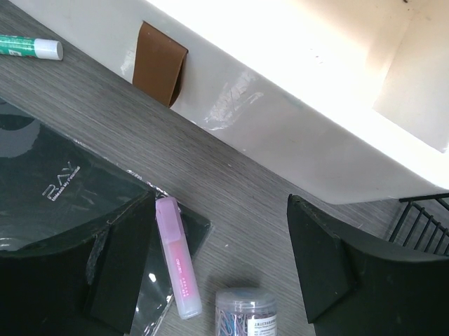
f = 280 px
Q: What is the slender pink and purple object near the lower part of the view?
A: It appears to be a highlighter or a similar marker pen.
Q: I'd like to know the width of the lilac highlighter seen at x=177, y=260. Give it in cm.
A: 2.3 centimeters
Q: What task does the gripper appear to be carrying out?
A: Possibly reaching for small items.
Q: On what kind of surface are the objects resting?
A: The objects are resting on a grey surface with a wood-grain appearance.
